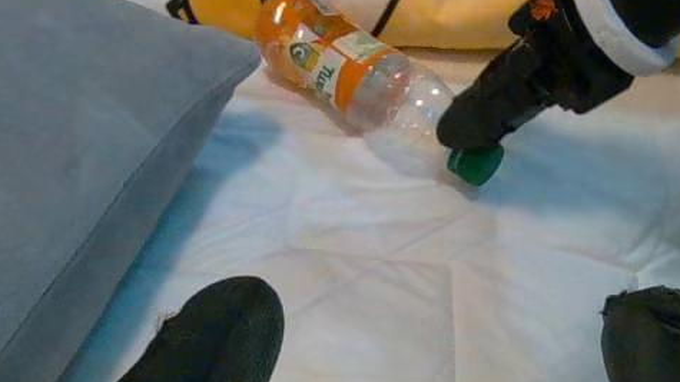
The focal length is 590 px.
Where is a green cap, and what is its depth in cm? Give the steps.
Position in the image: (477, 165)
Edges: (449, 170), (500, 164)
Apparent span = sqrt((500 - 449)^2 + (170 - 164)^2) = 51 px
Physical span ≈ 2.8 cm
Depth = focal length * physical span / apparent span = 590 * 2.8 / 51 = 32.4 cm
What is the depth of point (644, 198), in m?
0.351
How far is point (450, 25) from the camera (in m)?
0.378
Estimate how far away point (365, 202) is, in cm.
32.9
